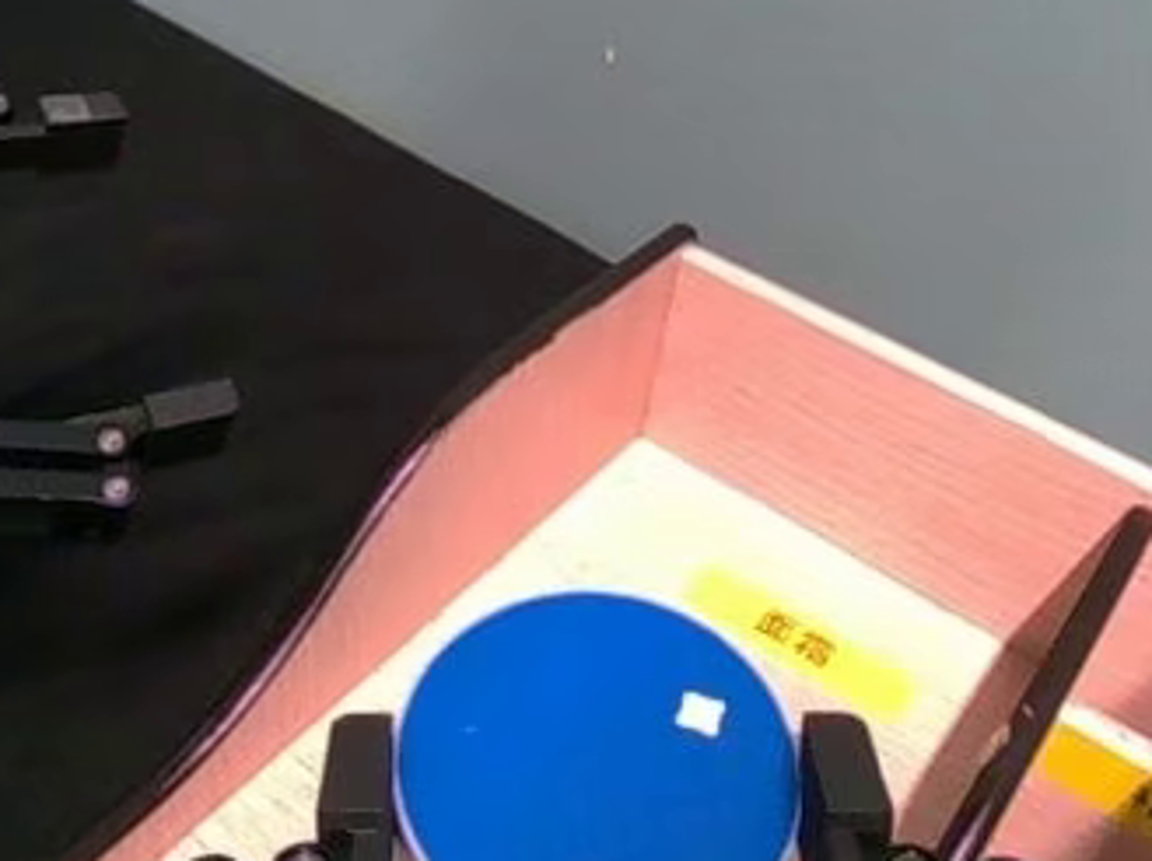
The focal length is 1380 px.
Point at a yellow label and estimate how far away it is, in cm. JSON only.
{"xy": [859, 684], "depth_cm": 27.6}
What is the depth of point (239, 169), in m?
0.562
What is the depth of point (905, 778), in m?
0.259
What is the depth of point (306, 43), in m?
0.613
